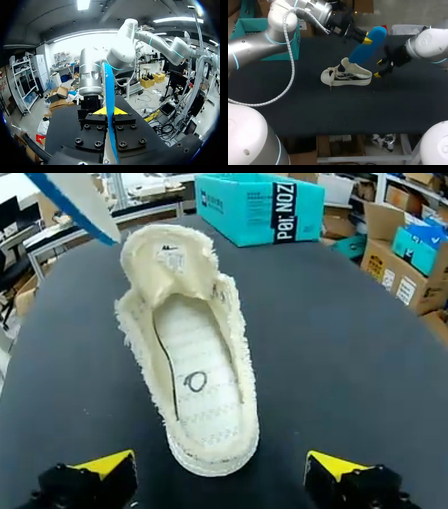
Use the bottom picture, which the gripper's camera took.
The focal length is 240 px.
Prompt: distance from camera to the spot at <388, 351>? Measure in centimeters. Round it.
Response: 27

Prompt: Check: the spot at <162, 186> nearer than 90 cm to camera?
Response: no

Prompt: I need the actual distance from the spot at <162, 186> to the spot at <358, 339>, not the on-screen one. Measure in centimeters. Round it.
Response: 150

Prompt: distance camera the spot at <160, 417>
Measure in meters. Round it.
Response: 0.22

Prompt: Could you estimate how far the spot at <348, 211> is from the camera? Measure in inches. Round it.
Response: 69

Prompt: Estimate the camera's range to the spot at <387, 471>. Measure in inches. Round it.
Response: 2

